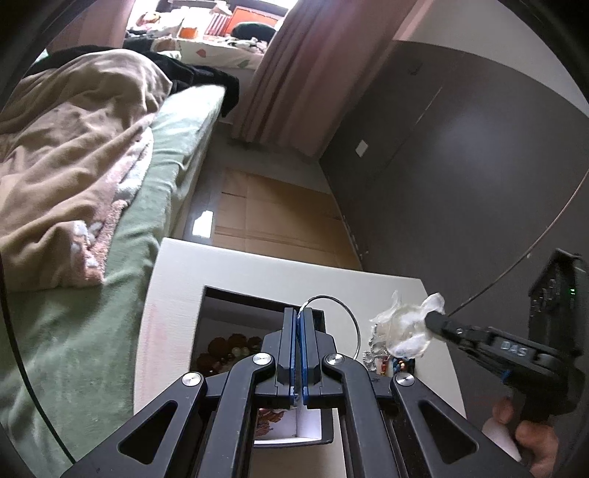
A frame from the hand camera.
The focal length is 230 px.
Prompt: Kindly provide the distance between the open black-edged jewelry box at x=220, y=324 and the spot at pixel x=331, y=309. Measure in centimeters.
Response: approx. 14.5 centimetres

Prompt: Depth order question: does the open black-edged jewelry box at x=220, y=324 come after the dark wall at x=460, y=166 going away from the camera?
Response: no

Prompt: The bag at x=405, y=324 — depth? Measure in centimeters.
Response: approx. 19.1 centimetres

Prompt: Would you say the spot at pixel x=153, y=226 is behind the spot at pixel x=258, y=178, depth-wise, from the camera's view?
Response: no

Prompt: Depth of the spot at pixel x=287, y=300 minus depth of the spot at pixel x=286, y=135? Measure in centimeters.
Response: approx. -112.9 centimetres

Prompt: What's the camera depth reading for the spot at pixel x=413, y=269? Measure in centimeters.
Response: approx. 79.2 centimetres

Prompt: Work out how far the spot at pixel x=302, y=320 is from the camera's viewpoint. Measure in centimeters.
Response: approx. 10.9 centimetres

